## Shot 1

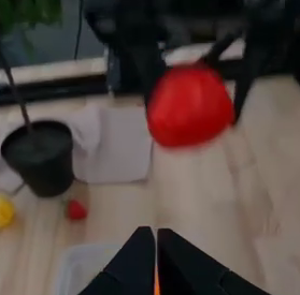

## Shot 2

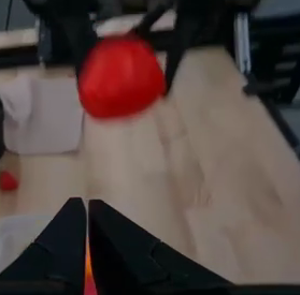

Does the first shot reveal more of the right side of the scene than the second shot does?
no
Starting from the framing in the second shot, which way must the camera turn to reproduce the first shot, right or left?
left
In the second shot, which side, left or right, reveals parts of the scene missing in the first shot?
right
